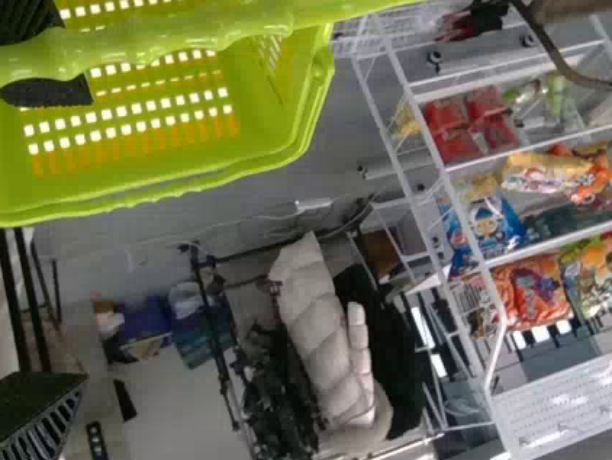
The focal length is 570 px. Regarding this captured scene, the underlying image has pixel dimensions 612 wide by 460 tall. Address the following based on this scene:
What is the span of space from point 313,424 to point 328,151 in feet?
5.580

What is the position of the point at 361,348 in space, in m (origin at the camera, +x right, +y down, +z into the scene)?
(0.325, 0.700, 3.353)

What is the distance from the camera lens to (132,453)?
4.645 m

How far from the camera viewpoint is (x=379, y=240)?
164.56 inches

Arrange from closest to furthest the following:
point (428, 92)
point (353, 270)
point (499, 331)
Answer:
point (499, 331), point (428, 92), point (353, 270)

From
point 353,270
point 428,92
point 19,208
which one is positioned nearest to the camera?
point 19,208

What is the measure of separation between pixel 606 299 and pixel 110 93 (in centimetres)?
172.1

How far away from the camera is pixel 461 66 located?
2.334 metres

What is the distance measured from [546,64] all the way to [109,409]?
10.548 feet

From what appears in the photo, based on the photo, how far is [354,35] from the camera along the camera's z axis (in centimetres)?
183.9

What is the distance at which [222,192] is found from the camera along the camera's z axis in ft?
9.653

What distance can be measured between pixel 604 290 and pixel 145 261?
2.584m

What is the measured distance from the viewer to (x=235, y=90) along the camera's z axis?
1.588 feet

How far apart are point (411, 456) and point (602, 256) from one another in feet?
8.112

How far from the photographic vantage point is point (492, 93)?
180.1 cm

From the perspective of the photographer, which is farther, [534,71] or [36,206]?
[534,71]

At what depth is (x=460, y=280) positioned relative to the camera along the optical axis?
1.696 meters

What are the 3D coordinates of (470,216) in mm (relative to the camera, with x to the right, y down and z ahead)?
(483, -38, 1698)

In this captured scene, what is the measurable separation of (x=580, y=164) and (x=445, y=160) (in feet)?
1.233

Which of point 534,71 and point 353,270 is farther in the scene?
point 353,270

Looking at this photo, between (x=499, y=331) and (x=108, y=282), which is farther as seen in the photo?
(x=108, y=282)

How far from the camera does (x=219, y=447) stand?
185.37 inches

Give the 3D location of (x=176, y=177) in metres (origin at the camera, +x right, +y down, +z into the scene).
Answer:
(-0.105, -0.042, 0.459)
